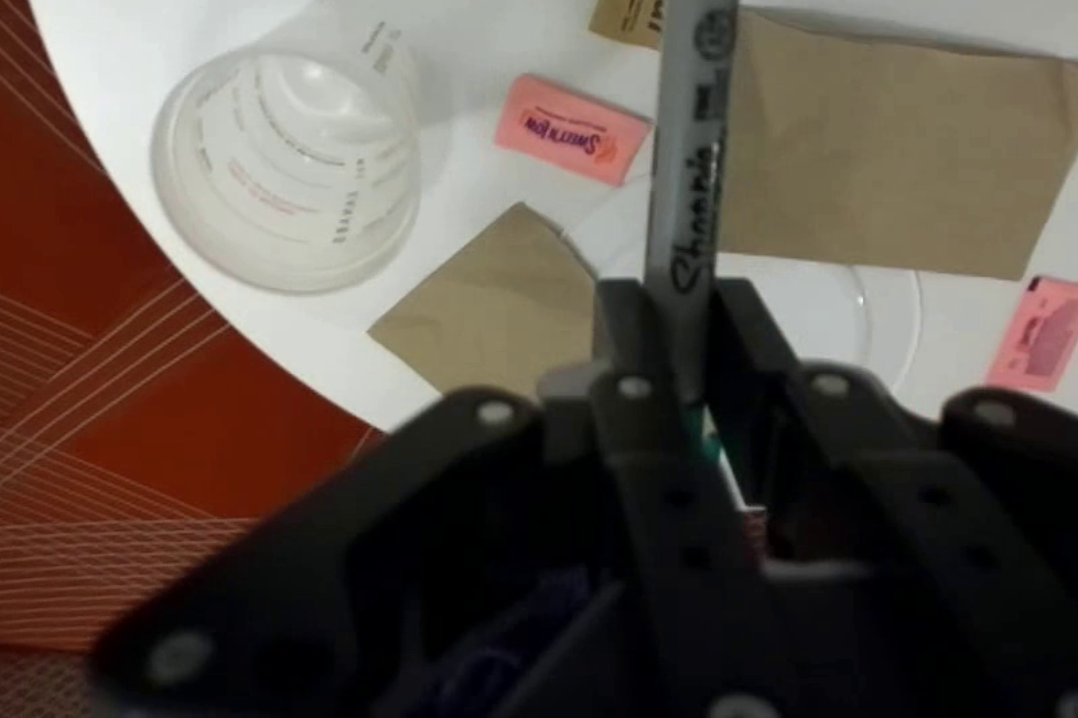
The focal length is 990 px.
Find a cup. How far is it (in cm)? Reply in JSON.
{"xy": [284, 167], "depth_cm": 41.3}
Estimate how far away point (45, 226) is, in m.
0.83
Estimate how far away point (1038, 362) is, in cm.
48.6
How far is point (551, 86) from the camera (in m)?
0.43
